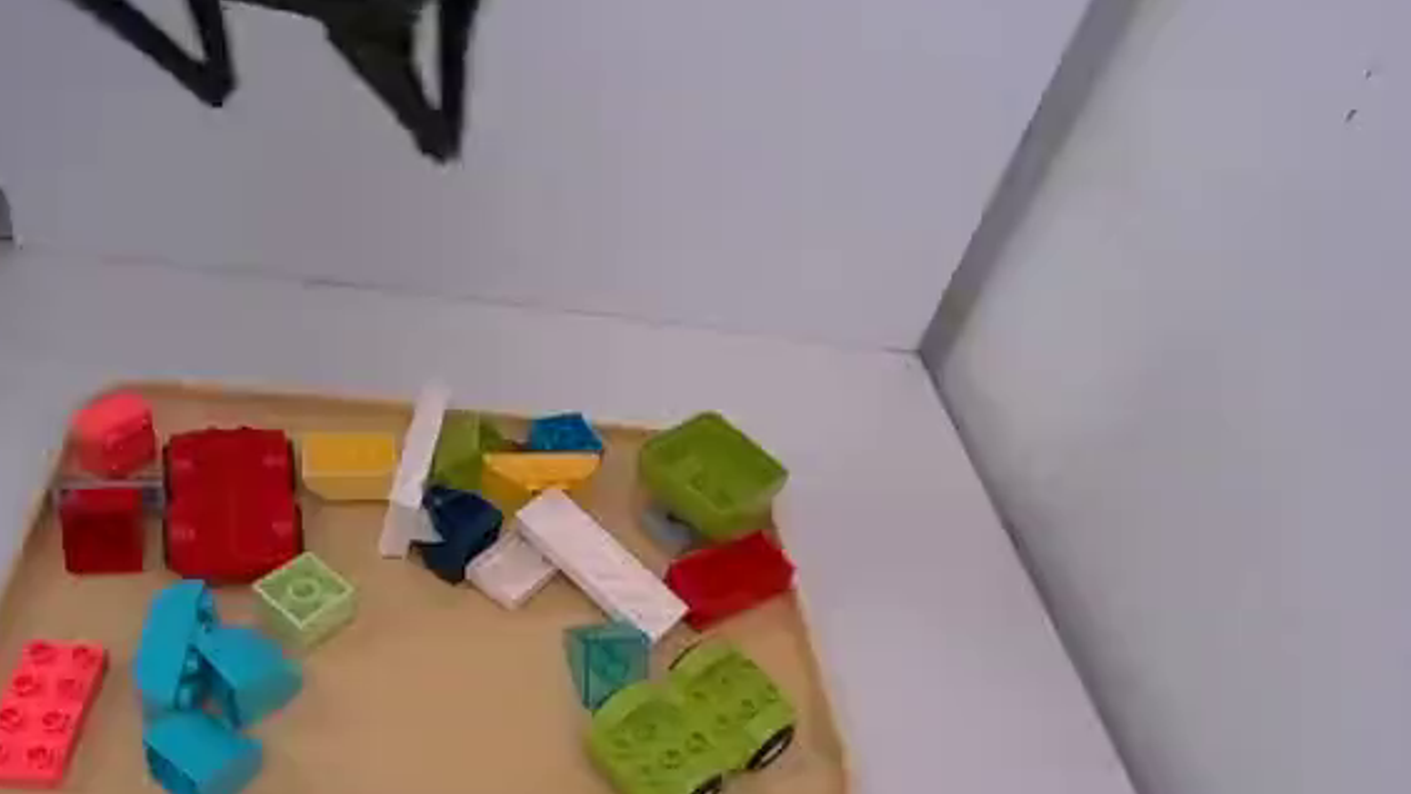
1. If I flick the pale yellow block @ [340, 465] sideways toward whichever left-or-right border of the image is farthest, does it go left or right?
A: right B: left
A
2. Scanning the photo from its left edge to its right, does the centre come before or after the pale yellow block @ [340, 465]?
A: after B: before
A
